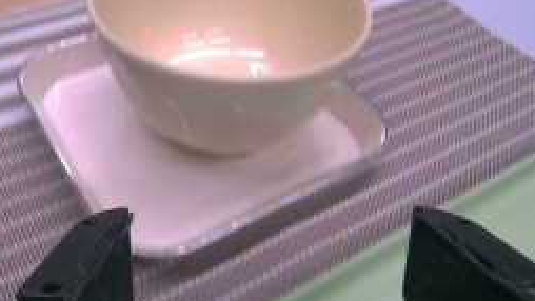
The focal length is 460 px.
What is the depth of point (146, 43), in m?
0.229
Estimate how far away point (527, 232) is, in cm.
21.1
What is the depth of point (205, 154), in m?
0.228
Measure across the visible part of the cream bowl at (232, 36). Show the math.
Actual span ~ 9.4 cm
Edge pixels: (108, 57), (354, 57)
Apparent span = 354 - 108 = 246 px
